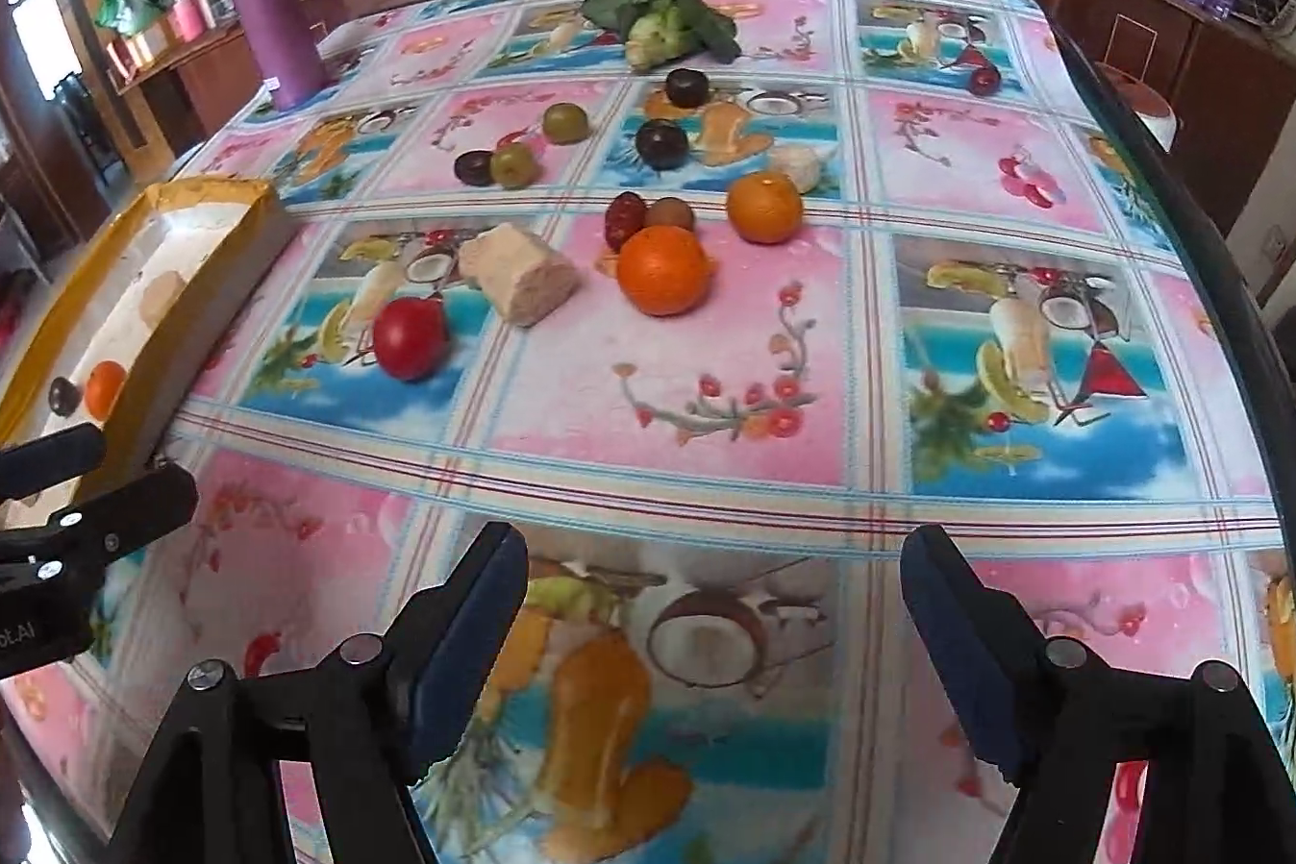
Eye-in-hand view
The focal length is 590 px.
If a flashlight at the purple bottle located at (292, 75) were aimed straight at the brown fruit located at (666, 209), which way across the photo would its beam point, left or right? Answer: right
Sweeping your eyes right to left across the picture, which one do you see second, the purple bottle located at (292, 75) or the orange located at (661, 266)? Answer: the purple bottle
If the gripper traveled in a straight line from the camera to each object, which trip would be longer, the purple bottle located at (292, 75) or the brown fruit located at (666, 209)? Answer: the purple bottle
